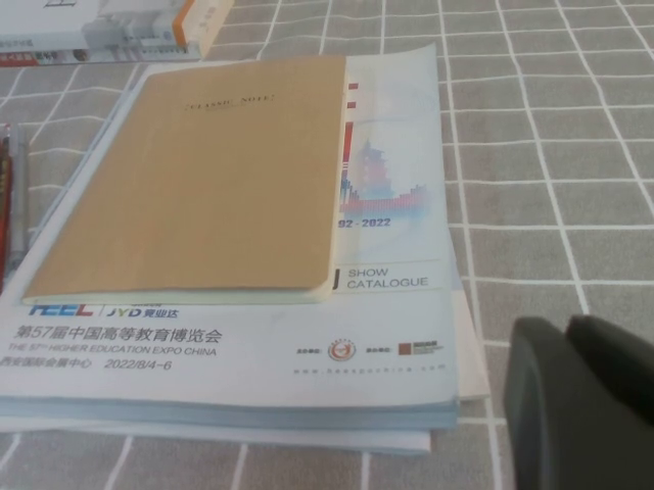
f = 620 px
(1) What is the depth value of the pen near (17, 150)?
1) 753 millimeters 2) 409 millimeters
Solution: 2
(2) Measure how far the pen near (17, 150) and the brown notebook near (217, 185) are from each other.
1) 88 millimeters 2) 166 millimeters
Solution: 2
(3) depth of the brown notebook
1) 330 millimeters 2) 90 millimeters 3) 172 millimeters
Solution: 1
